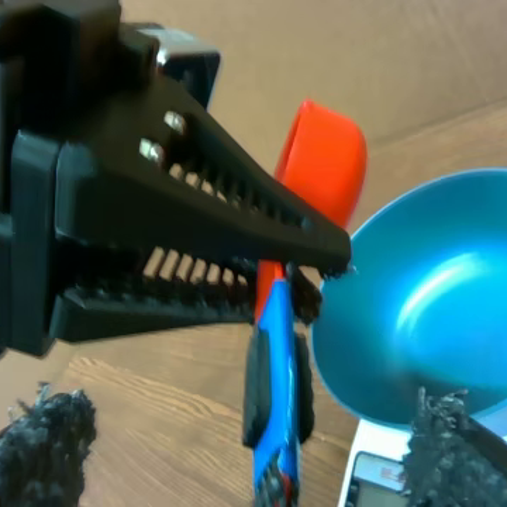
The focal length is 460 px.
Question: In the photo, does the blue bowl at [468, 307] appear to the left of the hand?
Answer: Nope

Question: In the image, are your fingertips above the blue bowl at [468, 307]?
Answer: Nope.

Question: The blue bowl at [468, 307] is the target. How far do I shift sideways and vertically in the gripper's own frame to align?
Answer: Move 14 centimeters right and 9 centimeters down.

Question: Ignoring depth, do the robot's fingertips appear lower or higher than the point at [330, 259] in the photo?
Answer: In the photo, the robot's fingertips appear lower than the point at [330, 259].

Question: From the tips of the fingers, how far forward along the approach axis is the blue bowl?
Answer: That'd be 20 centimeters.

